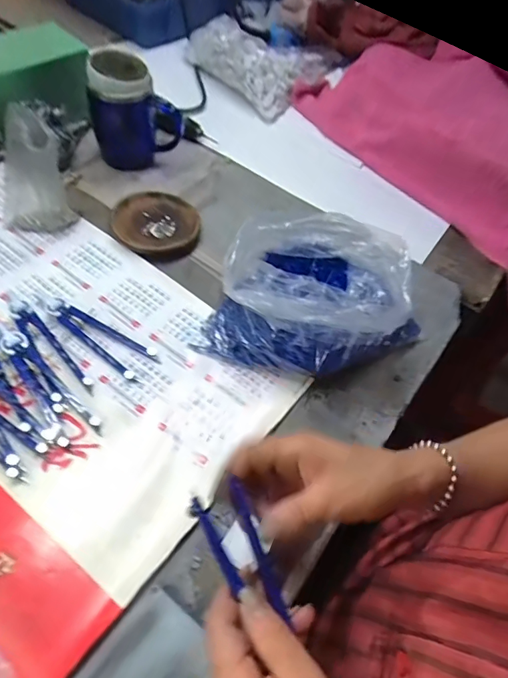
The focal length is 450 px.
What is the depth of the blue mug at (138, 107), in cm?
62.3
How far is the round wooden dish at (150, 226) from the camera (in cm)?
59.0
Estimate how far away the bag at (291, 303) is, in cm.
49.6
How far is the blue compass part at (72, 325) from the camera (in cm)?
49.4
